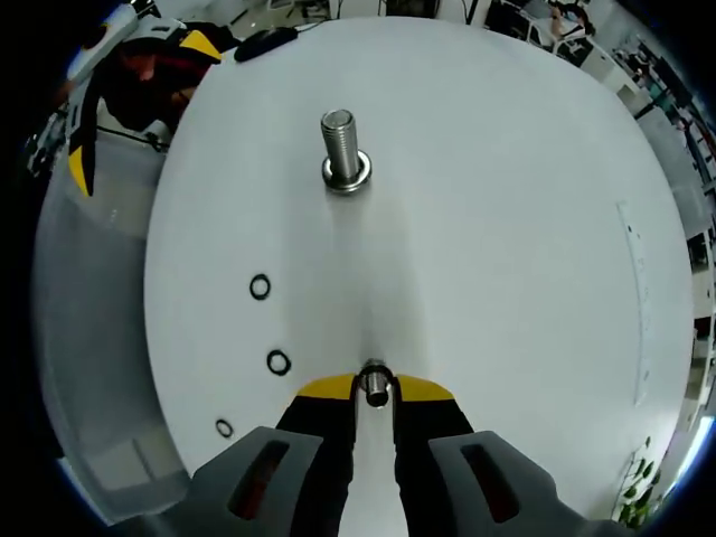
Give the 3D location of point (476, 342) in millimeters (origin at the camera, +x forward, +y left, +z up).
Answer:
(149, -77, -48)

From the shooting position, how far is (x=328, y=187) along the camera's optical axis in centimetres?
17.2

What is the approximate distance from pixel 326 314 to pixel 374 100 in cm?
20.6

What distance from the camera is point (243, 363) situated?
0.492 ft

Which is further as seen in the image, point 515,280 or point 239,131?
point 239,131

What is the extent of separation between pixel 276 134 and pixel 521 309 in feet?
0.85

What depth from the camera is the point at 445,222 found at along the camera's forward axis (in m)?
0.17

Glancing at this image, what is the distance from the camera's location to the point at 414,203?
0.17 m

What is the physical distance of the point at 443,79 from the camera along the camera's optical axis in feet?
0.65

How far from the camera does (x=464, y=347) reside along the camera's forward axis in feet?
0.49

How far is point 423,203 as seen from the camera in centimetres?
16.8

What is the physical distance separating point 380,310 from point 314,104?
207mm

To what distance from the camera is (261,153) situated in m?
0.18

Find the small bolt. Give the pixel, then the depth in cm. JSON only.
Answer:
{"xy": [377, 387], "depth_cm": 11.1}

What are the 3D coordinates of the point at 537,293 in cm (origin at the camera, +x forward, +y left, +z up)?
(15.4, -13.6, -1.6)

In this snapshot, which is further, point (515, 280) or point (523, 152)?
point (523, 152)

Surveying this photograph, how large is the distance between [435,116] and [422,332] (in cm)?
19.5
